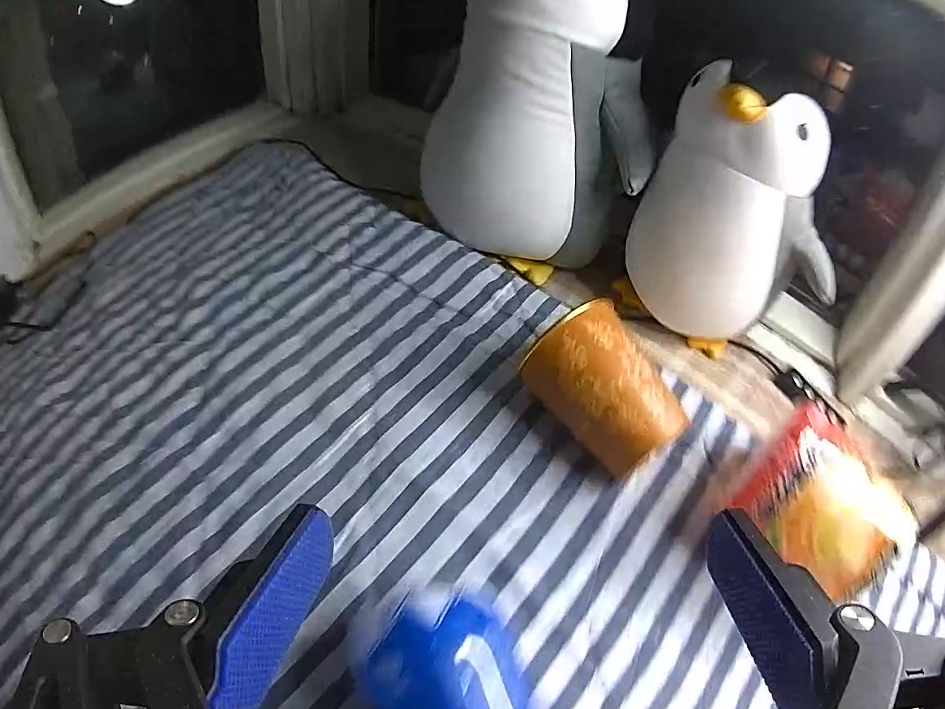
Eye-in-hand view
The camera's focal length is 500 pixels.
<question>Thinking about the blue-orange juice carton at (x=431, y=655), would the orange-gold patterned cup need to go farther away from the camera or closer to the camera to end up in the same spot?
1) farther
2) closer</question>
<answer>2</answer>
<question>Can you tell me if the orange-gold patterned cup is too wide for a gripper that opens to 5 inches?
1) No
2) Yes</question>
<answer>1</answer>
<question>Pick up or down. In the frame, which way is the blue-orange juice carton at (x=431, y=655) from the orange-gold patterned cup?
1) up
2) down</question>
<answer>2</answer>
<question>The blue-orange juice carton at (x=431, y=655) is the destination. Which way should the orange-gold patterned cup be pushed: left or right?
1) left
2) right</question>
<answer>1</answer>
